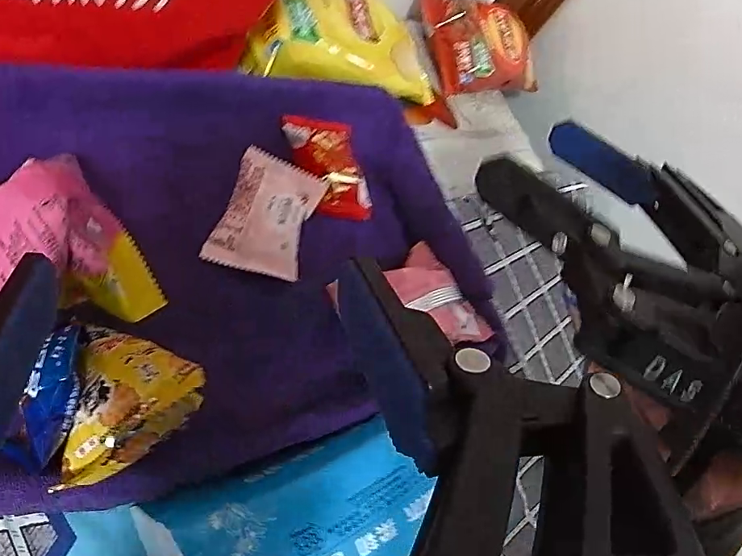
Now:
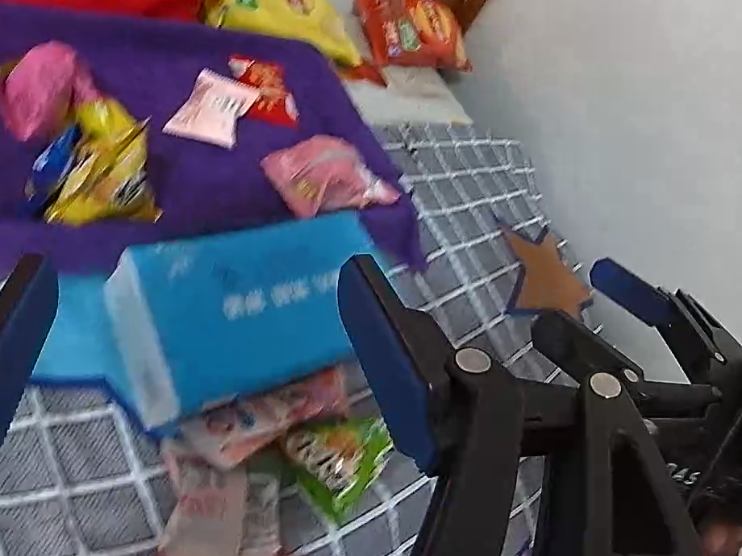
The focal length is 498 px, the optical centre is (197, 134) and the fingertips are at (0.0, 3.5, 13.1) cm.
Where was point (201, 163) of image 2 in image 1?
[254, 308]
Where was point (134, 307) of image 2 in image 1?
out of view
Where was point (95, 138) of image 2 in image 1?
[108, 333]
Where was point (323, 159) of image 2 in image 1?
[408, 287]
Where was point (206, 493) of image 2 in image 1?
out of view
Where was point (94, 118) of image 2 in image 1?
[102, 295]
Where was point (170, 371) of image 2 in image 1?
out of view
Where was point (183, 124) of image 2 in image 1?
[228, 246]
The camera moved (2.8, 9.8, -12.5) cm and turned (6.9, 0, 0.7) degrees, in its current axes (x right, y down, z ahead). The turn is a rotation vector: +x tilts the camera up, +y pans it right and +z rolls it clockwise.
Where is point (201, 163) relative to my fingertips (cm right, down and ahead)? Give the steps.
In image 1: (254, 308)
Lens distortion: small
Corrected for the turn = (254, 308) rotated by (-6.9, 0, -0.7) degrees = (260, 378)
Disparity in y = 378 − 163 = 215 px
Pixels from centre = 378 − 134 = 244 px
Depth = (focal length × move down − pixels from centre × move ahead) / disparity = (498 × 9.8 − 244 × (-12.5)) / 215 = (4880.4 − (-3050)) / 215 = 7930.4 / 215 = 36.9 cm
Right of the camera = (x − centre x) × depth / focal length = (201 − 197) × 36.9 / 498 = 0.3 cm
Down from the camera = (y − centre y) × depth / focal length = (163 − 134) × 36.9 / 498 = 2.1 cm
From the fingertips = (right, down, depth) − fingertips = (0.3, 2.1, 36.9) − (0.0, 3.5, 13.1) = (0.3, -1.4, 23.8) cm
Between the fingers? no
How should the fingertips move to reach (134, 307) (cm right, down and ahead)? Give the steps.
In image 1: out of view, so can't triangulate
Estimated depth ≈ 23.2 cm
Right of the camera ≈ -3.1 cm
Down from the camera ≈ 8.5 cm
From the fingertips = (right, down, depth) − fingertips = (-3.1, 8.5, 23.2) − (0.0, 3.5, 13.1) = (-3.1, 5.0, 10.1) cm
Between the fingers? no
